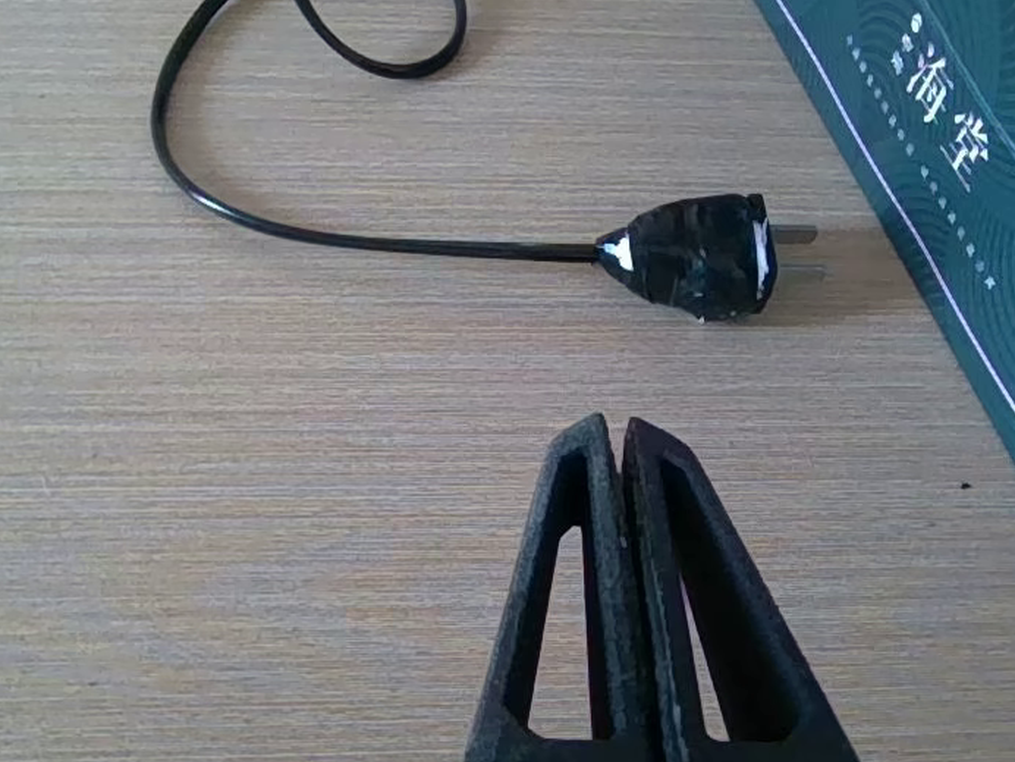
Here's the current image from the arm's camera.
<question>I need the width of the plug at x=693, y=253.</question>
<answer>3.6 centimeters.</answer>
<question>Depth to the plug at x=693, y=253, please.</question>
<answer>23.0 centimeters.</answer>
